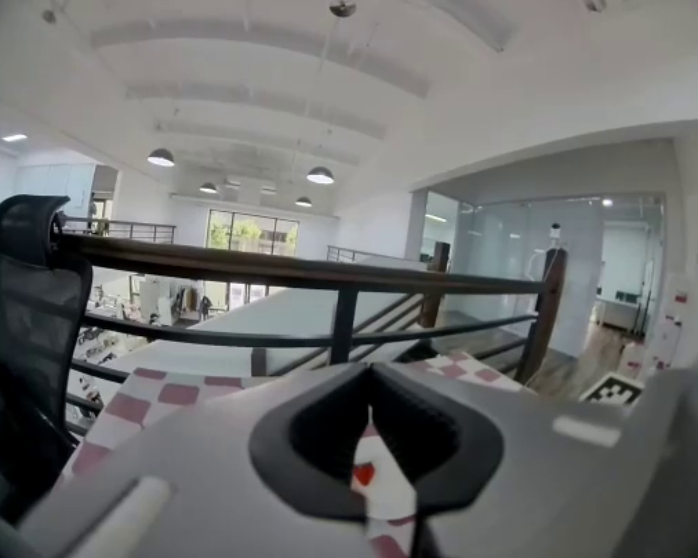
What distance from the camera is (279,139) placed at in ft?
12.467

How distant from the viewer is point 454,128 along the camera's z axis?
6.423 ft

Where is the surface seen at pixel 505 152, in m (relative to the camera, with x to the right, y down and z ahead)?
(1.439, -1.152, 1.412)

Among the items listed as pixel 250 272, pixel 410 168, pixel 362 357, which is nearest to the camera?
pixel 250 272

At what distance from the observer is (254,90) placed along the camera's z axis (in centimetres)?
251.6

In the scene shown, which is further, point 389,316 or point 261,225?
point 261,225

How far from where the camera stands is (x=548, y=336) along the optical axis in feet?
4.085

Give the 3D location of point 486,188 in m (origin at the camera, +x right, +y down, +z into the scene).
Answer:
(2.280, -1.491, 2.849)

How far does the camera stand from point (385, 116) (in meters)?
3.026

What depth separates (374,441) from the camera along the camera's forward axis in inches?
12.77

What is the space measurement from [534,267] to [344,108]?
431.4cm

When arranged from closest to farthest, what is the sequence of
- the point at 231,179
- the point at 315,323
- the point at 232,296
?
the point at 315,323 < the point at 231,179 < the point at 232,296

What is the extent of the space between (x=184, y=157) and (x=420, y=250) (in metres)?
5.777

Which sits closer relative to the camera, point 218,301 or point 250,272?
point 250,272

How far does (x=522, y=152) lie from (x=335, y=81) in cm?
275.1

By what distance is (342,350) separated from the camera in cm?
61.2

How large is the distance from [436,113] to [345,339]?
3.169m

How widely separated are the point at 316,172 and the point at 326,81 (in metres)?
1.495

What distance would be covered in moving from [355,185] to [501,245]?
3593 millimetres

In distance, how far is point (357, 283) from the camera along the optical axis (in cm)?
57.4

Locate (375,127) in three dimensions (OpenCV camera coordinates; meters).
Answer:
(0.493, -2.931, 3.394)

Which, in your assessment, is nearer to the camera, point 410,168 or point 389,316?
point 389,316

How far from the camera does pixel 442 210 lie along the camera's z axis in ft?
12.948
